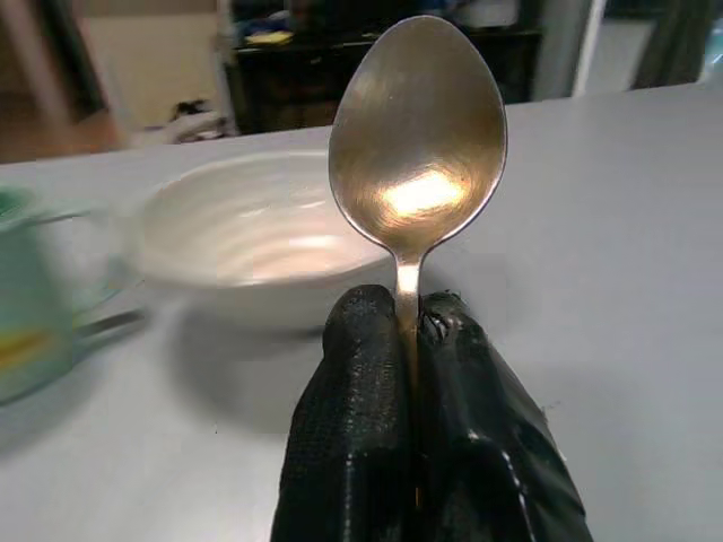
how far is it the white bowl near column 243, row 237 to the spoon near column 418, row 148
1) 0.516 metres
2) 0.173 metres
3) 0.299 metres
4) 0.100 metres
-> 2
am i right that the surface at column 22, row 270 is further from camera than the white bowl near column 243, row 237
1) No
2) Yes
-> 1
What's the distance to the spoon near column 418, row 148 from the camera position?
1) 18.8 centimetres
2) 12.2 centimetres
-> 2
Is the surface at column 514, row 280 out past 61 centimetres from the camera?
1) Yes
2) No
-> 2
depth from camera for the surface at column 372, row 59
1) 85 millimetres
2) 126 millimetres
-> 2
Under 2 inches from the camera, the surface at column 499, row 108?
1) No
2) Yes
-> 1
